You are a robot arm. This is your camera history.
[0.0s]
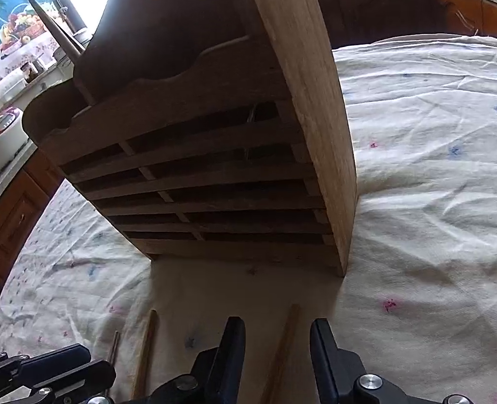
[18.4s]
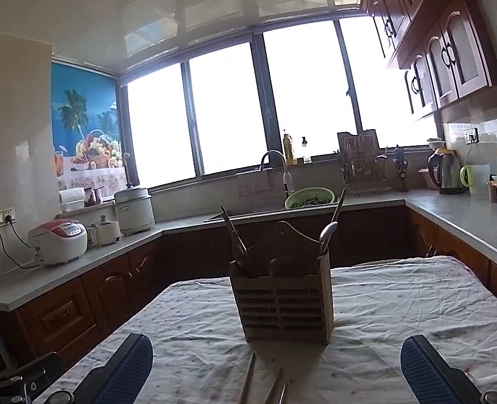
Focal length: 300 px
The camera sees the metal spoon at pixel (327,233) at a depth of 42 centimeters.
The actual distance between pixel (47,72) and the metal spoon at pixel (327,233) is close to 218 centimeters.
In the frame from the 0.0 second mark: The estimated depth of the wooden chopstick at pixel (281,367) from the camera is 12 centimeters.
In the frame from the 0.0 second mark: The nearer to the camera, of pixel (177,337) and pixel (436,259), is pixel (436,259).
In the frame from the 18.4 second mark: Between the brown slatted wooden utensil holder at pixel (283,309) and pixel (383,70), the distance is 223 centimeters.
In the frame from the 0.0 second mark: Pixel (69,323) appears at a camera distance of 20 centimeters.
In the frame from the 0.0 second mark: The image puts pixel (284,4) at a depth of 7 centimeters.
